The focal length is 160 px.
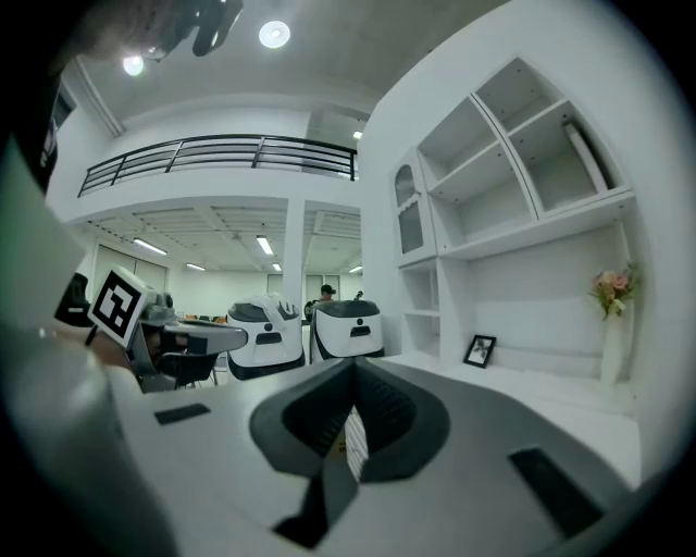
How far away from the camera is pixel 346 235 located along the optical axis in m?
3.632

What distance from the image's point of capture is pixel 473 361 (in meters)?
0.601

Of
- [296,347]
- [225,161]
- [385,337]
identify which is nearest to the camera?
[296,347]

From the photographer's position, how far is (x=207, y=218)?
214.9 centimetres

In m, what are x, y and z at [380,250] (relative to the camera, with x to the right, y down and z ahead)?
(0.286, -0.269, 1.654)

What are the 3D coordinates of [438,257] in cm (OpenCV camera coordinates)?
(37.6, -8.5, 66.1)

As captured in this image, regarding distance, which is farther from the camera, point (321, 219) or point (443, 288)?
point (321, 219)

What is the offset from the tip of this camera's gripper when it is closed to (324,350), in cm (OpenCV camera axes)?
(-20.2, 50.6, 105.8)

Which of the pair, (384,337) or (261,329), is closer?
(261,329)

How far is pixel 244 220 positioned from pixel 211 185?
3.881 feet

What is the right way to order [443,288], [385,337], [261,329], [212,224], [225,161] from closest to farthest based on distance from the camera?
[443,288] → [261,329] → [385,337] → [225,161] → [212,224]

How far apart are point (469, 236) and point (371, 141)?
2.023 m

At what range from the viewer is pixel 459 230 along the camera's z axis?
0.748m

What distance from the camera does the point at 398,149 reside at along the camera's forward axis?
1286mm

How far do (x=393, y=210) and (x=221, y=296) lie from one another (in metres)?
6.259

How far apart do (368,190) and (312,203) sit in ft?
2.490

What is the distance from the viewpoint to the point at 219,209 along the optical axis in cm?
224.6

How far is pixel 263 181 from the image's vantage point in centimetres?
178.9

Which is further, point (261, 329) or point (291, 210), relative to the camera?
point (291, 210)

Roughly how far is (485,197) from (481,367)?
792 millimetres

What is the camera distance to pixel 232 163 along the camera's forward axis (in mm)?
1849

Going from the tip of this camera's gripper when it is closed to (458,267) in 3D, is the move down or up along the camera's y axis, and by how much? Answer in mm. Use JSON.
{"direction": "up", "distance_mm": 100}

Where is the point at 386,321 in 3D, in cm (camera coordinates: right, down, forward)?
(32.4, 42.2, 149.7)

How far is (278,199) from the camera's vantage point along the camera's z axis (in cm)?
189.5

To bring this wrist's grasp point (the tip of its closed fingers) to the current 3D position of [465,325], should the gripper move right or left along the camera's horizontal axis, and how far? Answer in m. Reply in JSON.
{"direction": "right", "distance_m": 0.550}

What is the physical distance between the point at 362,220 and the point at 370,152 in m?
0.944

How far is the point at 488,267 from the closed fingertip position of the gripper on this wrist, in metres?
0.846
